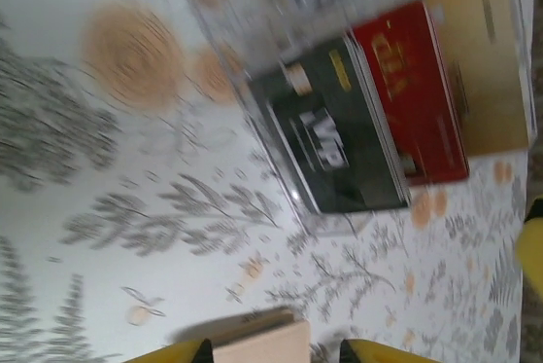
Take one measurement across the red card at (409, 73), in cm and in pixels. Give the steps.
Real size ~ 8.9 cm
Edges: (386, 12), (449, 181)
Size in pixels = sqrt((449 - 386)**2 + (181 - 12)**2) = 180 px
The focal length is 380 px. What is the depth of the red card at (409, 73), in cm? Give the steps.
Distance = focal length * real size / size in pixels = 380 * 8.9 / 180 = 18.8 cm
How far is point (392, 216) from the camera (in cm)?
29.5
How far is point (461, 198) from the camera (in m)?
0.391
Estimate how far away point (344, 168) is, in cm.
19.4
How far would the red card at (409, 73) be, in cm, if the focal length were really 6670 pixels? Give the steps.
Distance = focal length * real size / size in pixels = 6670 * 8.9 / 180 = 329.8 cm
